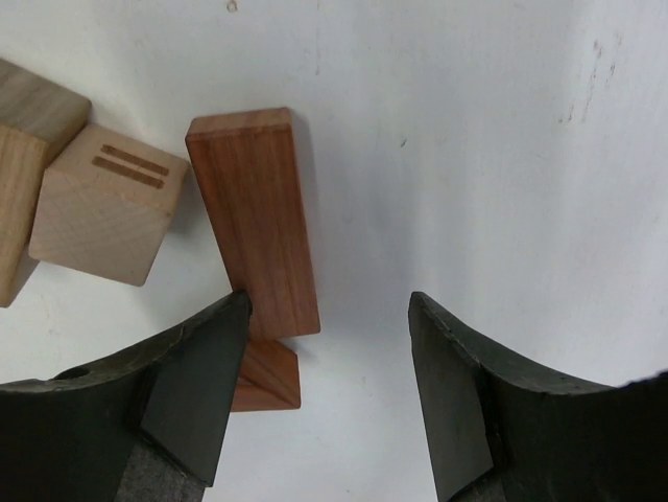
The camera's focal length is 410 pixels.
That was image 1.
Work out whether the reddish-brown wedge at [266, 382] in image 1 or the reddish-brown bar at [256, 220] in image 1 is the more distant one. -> The reddish-brown wedge
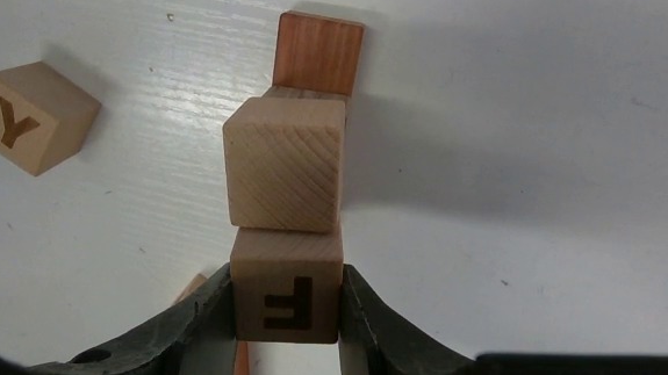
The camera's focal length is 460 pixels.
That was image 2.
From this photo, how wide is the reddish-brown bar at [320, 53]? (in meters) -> ~0.030m
